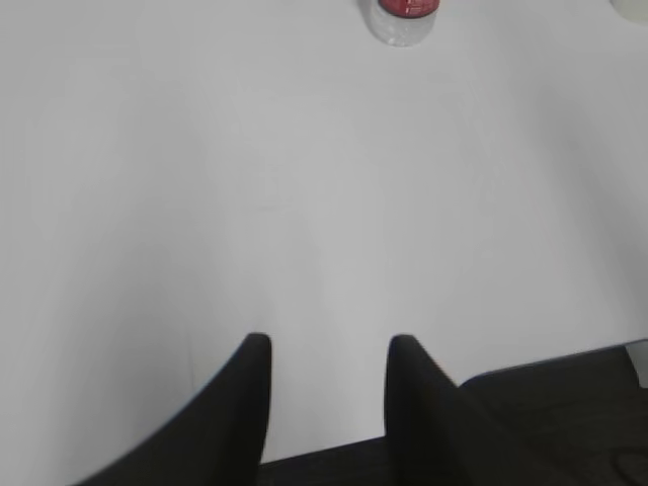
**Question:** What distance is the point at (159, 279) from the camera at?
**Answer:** About 33.7 cm

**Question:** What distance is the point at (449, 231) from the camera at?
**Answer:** About 36.1 cm

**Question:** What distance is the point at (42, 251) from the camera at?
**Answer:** About 34.6 cm

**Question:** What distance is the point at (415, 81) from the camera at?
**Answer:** About 43.7 cm

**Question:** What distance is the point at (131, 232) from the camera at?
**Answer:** About 35.5 cm

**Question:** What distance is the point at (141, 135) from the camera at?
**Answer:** About 39.9 cm

